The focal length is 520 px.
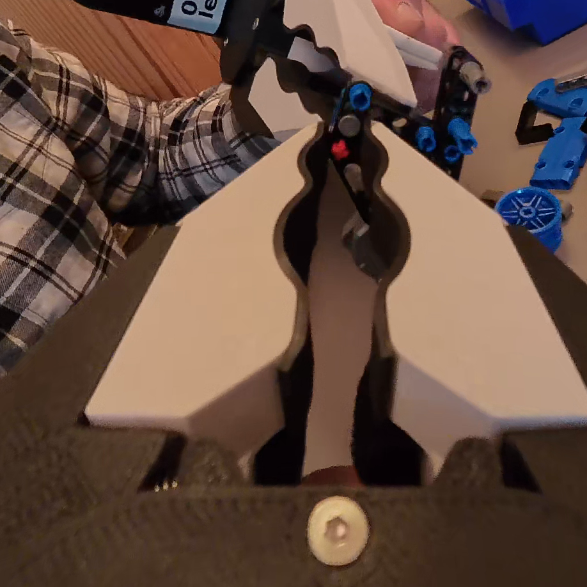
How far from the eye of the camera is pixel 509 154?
0.31 m

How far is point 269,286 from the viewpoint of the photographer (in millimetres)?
84

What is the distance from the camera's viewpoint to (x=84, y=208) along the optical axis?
0.35 meters

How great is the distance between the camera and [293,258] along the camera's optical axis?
97 millimetres

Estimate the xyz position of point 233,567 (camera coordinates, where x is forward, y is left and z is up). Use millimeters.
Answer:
(55, 5, -24)

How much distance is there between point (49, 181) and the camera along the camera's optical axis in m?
0.33

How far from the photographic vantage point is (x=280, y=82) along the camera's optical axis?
0.20 metres

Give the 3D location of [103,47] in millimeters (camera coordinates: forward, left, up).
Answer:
(660, 255, 332)

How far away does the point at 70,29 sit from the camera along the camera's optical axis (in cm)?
64.9

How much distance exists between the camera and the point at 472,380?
7.0cm

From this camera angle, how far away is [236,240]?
92mm
